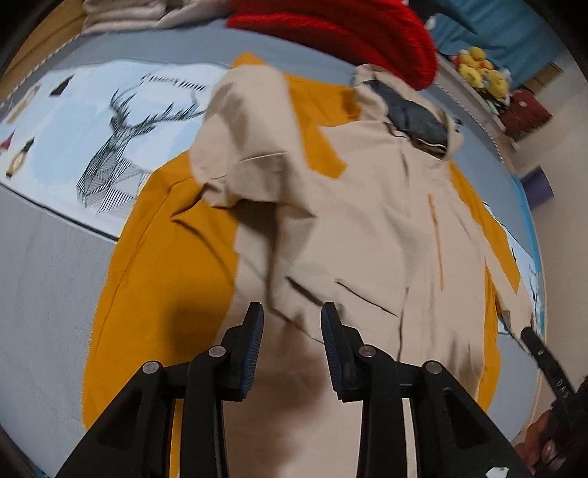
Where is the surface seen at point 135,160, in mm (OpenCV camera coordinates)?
(-176, -100, 193)

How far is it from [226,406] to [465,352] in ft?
1.100

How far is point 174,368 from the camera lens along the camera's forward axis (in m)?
0.069

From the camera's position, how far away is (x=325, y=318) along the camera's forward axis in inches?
4.43

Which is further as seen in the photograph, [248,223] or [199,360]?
[248,223]

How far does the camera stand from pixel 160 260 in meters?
0.168

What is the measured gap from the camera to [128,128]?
7.83 inches

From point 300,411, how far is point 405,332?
0.142 m

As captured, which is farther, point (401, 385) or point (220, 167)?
point (220, 167)

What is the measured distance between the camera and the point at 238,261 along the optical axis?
188 mm

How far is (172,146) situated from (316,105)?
0.723 feet

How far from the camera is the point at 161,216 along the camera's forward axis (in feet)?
0.578

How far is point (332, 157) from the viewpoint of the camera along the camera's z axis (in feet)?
0.850

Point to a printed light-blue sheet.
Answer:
[92,120]

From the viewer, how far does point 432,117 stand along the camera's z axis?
32.5 cm

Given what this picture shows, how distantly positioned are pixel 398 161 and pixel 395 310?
0.748ft

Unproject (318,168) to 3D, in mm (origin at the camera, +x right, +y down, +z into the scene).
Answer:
(30, -94, 247)

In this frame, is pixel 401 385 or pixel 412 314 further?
pixel 412 314
